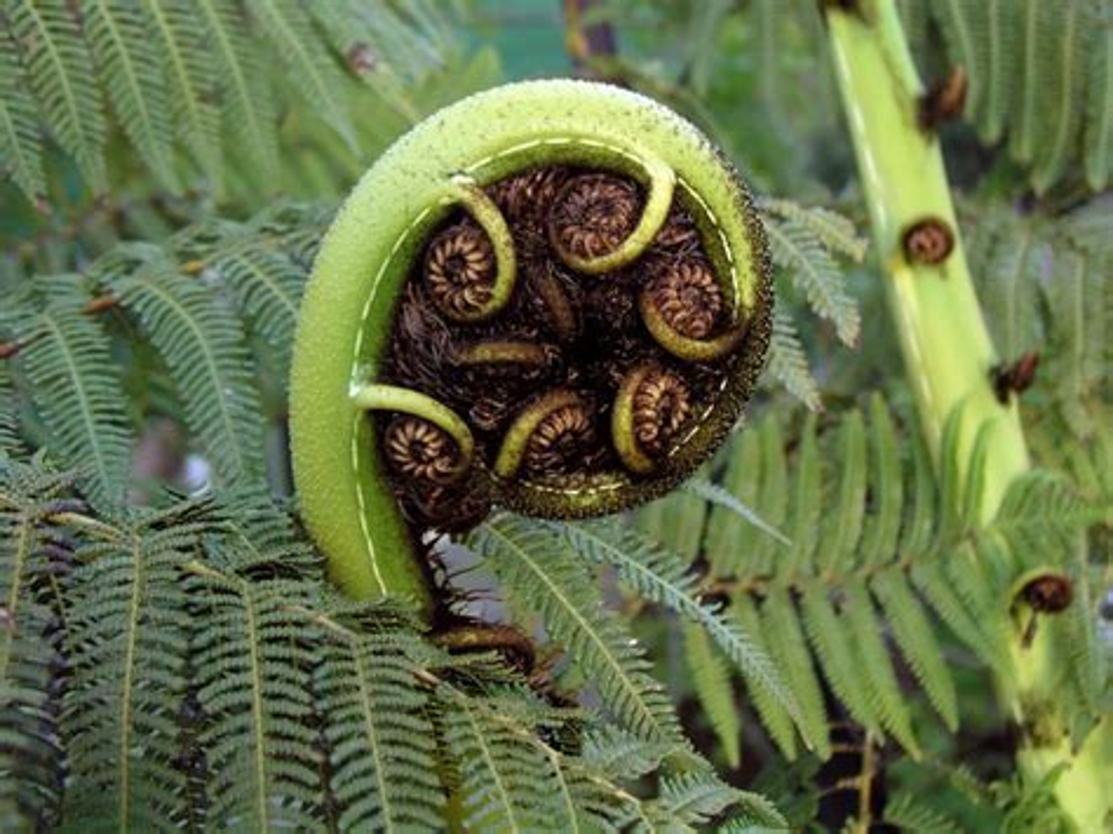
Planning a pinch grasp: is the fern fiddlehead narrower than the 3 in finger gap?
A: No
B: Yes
A
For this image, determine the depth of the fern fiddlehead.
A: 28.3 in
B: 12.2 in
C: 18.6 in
C
